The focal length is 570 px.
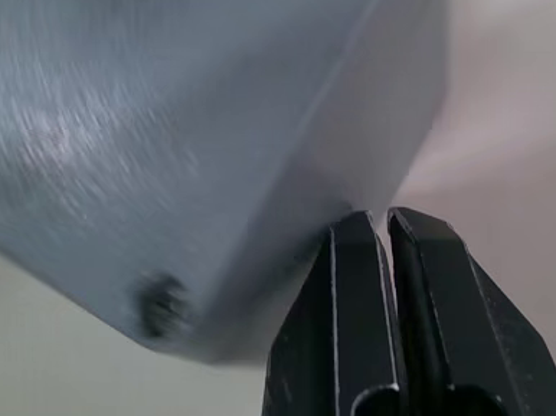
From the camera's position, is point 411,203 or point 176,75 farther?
point 411,203

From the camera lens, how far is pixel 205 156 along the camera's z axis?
0.07 meters

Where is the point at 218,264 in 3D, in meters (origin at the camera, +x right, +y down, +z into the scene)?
(-0.007, 0.007, 0.072)

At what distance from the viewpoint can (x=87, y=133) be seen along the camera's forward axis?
78mm

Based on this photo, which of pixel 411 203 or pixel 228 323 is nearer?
pixel 228 323

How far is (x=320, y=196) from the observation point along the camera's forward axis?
0.275 feet

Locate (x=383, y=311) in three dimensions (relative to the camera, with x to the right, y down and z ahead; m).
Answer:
(0.013, 0.013, 0.068)

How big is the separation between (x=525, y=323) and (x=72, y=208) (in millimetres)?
60

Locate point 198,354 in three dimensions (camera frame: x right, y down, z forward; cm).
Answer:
(-1.0, 1.9, 7.6)

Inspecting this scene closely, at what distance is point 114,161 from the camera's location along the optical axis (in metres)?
0.08

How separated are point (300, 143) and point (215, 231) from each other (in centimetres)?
1.6

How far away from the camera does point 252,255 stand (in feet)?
0.25

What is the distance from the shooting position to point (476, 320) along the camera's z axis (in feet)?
0.21

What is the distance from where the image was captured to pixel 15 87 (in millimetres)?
83

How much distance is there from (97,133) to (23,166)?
1.1 cm

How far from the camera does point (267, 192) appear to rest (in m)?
0.07

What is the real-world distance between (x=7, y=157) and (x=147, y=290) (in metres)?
0.03

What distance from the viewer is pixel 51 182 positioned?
0.08m

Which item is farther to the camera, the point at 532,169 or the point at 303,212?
the point at 532,169

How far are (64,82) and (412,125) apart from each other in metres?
0.07

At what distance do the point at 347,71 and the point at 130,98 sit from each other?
0.097 ft
